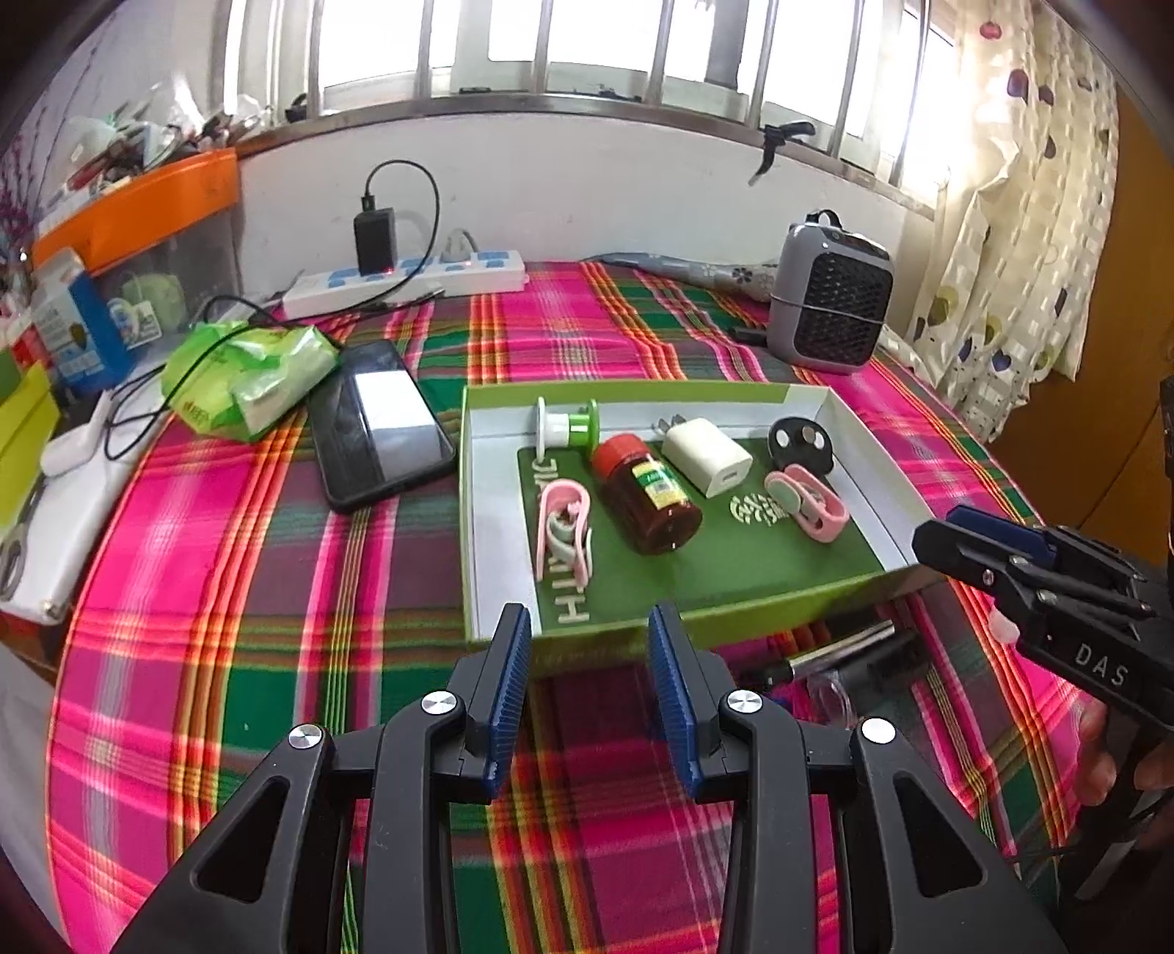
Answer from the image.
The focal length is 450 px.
<question>To pick up the bottle at pixel (x=646, y=498), how wide is it across? Use millimeters.</question>
<answer>33 millimeters</answer>
<question>Tell me how long the bottle at pixel (x=646, y=498) is, end to end. Use millimeters.</question>
<answer>61 millimeters</answer>
<question>Along the viewing direction, how far away is the white charger at pixel (x=715, y=465)? Use millimeters.</question>
<answer>224 millimeters</answer>
<question>How distant is the white charger at pixel (x=715, y=465) from the bottle at pixel (x=646, y=498)? Use millimeters.</question>
<answer>56 millimeters</answer>
